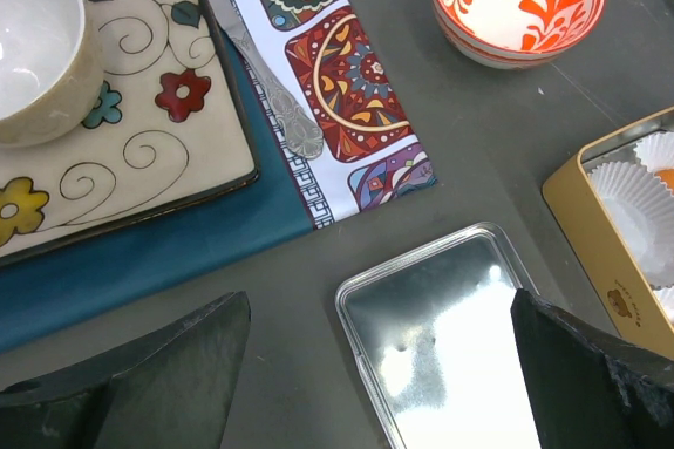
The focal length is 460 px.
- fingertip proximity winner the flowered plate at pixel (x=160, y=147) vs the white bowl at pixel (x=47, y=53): The flowered plate.
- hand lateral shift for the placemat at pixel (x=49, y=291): 19.7 centimetres left.
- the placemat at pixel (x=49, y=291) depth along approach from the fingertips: 7.1 centimetres.
